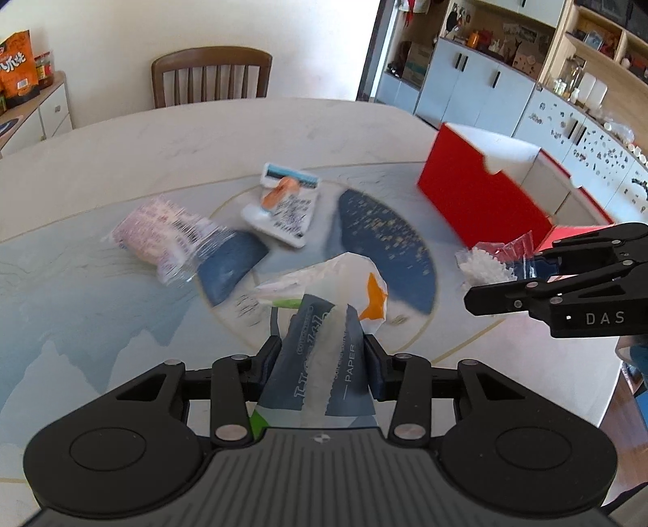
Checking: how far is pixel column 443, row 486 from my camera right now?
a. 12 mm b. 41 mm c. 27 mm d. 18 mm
b.
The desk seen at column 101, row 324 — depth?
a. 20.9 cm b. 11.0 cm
a.
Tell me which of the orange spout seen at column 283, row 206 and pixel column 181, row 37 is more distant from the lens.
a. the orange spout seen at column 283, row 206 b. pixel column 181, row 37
b.
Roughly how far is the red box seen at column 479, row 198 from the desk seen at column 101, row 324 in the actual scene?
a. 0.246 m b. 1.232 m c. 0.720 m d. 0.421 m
d.
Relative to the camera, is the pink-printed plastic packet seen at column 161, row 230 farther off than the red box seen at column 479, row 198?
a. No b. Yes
a.
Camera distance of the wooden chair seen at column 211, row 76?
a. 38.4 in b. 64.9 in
a.
